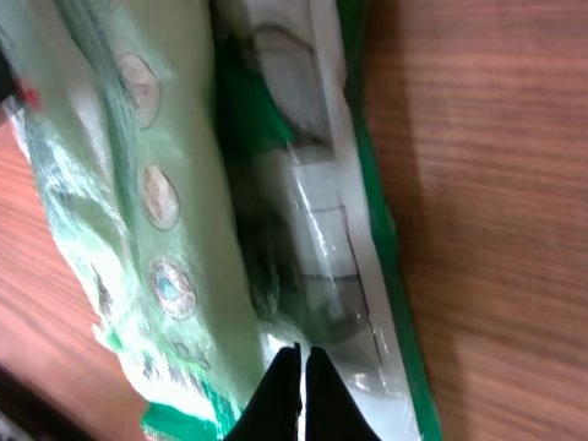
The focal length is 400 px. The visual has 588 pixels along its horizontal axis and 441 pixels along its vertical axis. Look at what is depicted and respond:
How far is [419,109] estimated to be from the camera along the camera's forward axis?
7.4 centimetres

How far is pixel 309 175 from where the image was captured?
81 millimetres

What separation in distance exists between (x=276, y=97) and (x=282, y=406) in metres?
0.055

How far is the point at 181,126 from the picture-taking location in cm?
7.0

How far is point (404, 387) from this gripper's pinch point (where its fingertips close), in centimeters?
2.7

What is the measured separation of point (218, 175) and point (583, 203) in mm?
65

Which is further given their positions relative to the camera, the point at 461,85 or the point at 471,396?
the point at 471,396

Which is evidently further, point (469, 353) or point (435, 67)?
point (469, 353)

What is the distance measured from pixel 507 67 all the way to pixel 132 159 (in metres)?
0.068

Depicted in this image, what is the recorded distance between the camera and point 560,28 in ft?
0.191

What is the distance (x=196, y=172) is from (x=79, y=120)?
3.5cm

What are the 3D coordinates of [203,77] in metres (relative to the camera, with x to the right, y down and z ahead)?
(-0.016, -0.025, 0.070)

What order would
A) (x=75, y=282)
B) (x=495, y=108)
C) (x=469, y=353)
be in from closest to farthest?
(x=495, y=108), (x=469, y=353), (x=75, y=282)

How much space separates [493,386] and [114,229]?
0.098m

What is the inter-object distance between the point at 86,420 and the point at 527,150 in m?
0.343

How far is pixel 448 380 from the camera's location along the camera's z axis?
0.098 meters

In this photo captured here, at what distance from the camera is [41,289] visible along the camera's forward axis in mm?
226

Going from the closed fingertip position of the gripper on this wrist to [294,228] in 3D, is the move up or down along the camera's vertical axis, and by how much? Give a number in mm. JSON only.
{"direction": "up", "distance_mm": 33}

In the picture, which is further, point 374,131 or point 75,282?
point 75,282

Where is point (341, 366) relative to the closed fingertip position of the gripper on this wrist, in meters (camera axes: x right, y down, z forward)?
(0.010, 0.002, 0.004)

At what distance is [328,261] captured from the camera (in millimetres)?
88

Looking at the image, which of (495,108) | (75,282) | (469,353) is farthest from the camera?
(75,282)

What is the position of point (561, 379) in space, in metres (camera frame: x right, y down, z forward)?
(0.057, 0.034, 0.082)

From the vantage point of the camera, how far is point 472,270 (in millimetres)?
82

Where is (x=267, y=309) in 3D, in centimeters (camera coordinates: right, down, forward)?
(-0.7, 2.2, 10.0)

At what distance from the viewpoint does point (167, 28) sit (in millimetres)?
66

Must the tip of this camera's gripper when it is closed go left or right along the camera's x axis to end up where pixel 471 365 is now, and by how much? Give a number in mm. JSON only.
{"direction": "right", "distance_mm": 40}
